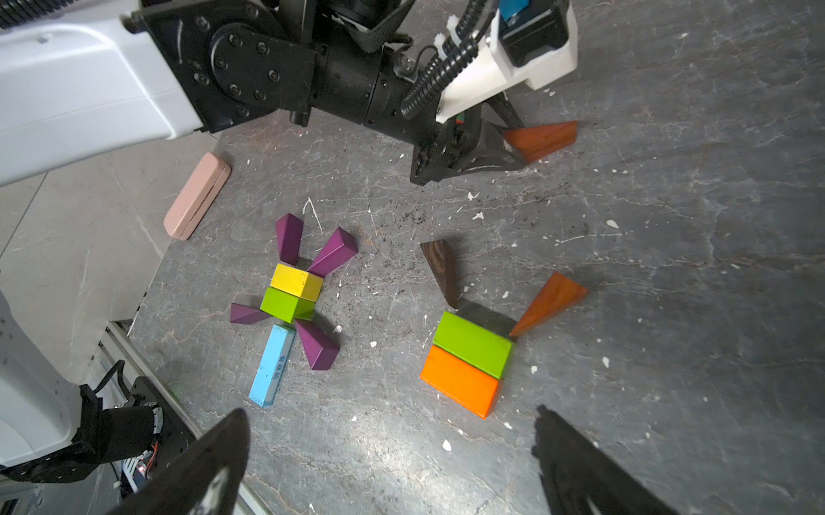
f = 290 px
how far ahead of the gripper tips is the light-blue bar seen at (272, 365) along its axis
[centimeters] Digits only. 19.4
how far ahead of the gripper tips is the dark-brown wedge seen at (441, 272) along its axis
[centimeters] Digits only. 17.1
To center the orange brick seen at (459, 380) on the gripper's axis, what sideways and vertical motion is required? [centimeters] right 4.8, down 9.9
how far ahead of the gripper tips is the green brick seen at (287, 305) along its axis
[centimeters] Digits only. 22.1
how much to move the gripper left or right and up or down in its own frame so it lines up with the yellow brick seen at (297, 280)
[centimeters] left 12.3, down 9.1
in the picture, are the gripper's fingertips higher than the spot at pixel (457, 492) yes
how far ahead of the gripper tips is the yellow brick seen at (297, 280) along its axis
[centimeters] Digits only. 23.6
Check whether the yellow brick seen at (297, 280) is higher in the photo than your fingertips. yes
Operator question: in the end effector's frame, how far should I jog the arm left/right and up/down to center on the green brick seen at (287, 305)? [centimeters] left 13.4, down 11.3
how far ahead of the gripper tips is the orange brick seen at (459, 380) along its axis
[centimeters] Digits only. 10.6
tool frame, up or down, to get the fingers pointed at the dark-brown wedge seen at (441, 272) down
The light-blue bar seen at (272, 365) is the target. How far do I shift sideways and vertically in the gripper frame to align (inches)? left 6.0, down 6.9
